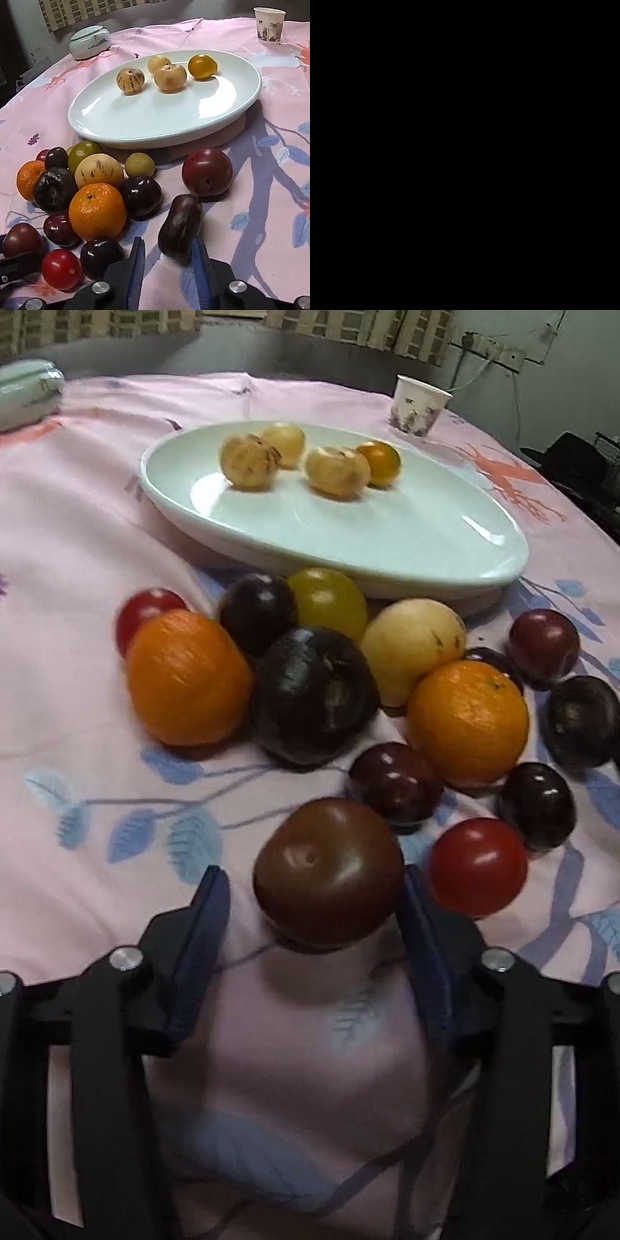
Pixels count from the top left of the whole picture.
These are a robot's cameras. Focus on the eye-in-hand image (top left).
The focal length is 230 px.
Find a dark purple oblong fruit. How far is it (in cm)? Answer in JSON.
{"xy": [181, 228], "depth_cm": 14.2}
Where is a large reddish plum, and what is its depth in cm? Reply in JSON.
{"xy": [207, 172], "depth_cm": 16.8}
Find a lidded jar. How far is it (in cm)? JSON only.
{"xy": [90, 42], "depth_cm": 55.1}
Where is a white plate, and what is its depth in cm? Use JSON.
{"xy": [136, 126], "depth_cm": 26.4}
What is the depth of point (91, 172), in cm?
17.4
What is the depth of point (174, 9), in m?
0.95
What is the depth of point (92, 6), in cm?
97.0
